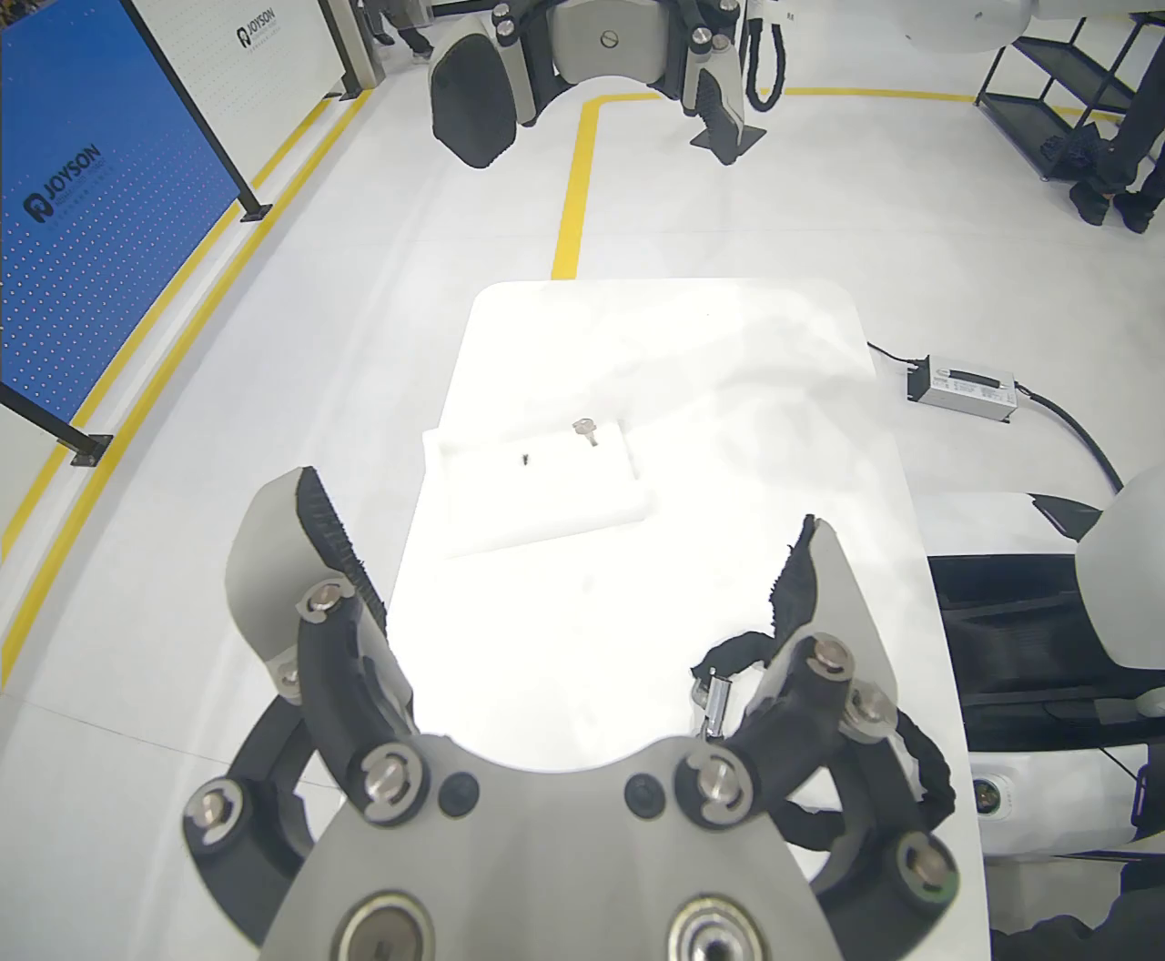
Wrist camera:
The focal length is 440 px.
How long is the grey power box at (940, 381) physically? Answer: 0.29 meters.
